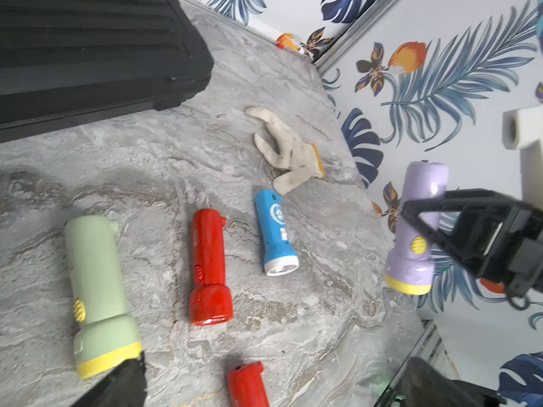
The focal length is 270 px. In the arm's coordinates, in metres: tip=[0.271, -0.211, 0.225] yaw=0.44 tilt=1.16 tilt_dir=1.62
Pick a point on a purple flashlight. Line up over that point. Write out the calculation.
Purple flashlight: pixel (409, 271)
Where the gripper would land: (111, 386)
Offset right in the image: about 0.204 m
Offset up in the image: about 0.094 m
Image right, in the arm's axes = (cos(yaw), sin(yaw)) = (cos(0.44), sin(0.44)) = (0.905, 0.426)
Image up, in the arm's axes = (-sin(yaw), cos(yaw)) = (-0.426, 0.905)
Move = offset right * image right + offset up * image up = 0.204 * (0.905, 0.426) + 0.094 * (-0.426, 0.905) = (0.145, 0.172) m
Target = tip + move = (0.271, -0.211) + (0.145, 0.172) = (0.416, -0.039) m
Length of the move = sqrt(0.145^2 + 0.172^2) = 0.225 m
Lined up before moving (within 0.02 m)? 0.225 >= 0.02, so no
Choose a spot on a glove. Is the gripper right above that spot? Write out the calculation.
Glove: pixel (295, 157)
Where the gripper would land: (111, 386)
Offset right in the image: about 0.204 m
Offset up in the image: about 0.344 m
Image right, in the arm's axes = (cos(yaw), sin(yaw)) = (cos(0.44), sin(0.44)) = (0.905, 0.426)
Image up, in the arm's axes = (-sin(yaw), cos(yaw)) = (-0.426, 0.905)
Move = offset right * image right + offset up * image up = 0.204 * (0.905, 0.426) + 0.344 * (-0.426, 0.905) = (0.038, 0.398) m
Target = tip + move = (0.271, -0.211) + (0.038, 0.398) = (0.309, 0.187) m
Length of the move = sqrt(0.038^2 + 0.398^2) = 0.400 m
Lined up (within 0.02 m)? 0.400 >= 0.02, so no
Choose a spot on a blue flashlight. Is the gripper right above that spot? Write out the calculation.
Blue flashlight: pixel (282, 262)
Where the gripper would land: (111, 386)
Offset right in the image: about 0.157 m
Offset up in the image: about 0.135 m
Image right, in the arm's axes = (cos(yaw), sin(yaw)) = (cos(0.44), sin(0.44)) = (0.905, 0.426)
Image up, in the arm's axes = (-sin(yaw), cos(yaw)) = (-0.426, 0.905)
Move = offset right * image right + offset up * image up = 0.157 * (0.905, 0.426) + 0.135 * (-0.426, 0.905) = (0.085, 0.189) m
Target = tip + move = (0.271, -0.211) + (0.085, 0.189) = (0.356, -0.022) m
Length of the move = sqrt(0.085^2 + 0.189^2) = 0.207 m
Lined up (within 0.02 m)? 0.207 >= 0.02, so no
